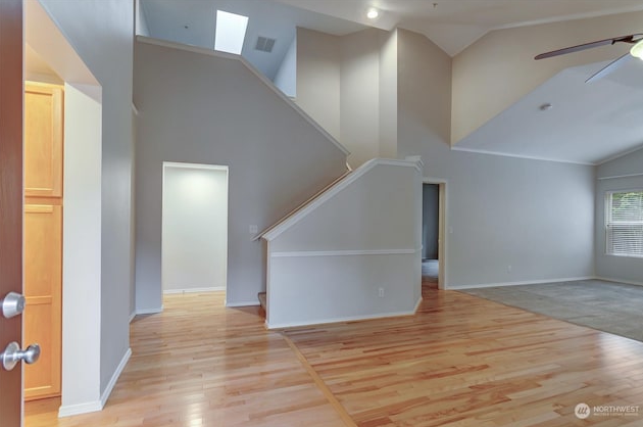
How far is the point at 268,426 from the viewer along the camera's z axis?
192cm

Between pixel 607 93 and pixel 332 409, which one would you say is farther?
pixel 607 93

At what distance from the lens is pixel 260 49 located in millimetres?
6923

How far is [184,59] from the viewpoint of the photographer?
4.41 meters

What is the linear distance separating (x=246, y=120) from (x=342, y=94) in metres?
2.63

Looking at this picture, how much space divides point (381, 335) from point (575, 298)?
13.6 feet

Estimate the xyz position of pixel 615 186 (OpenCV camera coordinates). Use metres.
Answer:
(6.82, -0.63, 6.95)

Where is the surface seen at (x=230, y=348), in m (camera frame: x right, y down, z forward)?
(-0.92, 1.37, 3.07)

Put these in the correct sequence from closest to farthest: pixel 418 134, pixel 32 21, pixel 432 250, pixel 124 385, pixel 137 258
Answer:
pixel 32 21
pixel 124 385
pixel 137 258
pixel 418 134
pixel 432 250

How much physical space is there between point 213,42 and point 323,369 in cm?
702

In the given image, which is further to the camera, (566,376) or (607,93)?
(607,93)

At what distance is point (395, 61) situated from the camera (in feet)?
18.1

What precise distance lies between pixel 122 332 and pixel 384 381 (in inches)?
90.2

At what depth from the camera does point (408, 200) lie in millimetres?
4206

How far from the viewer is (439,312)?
4.38m

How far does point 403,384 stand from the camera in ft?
7.93

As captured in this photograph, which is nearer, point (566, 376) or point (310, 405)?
point (310, 405)

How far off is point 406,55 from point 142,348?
19.6 ft

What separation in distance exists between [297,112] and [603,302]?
593 cm

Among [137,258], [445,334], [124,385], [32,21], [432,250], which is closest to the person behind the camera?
[32,21]

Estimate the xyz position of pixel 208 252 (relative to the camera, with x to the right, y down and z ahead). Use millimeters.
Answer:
(-2039, 711, 5489)

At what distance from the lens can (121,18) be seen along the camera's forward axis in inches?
98.4

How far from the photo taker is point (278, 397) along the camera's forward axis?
2231 millimetres
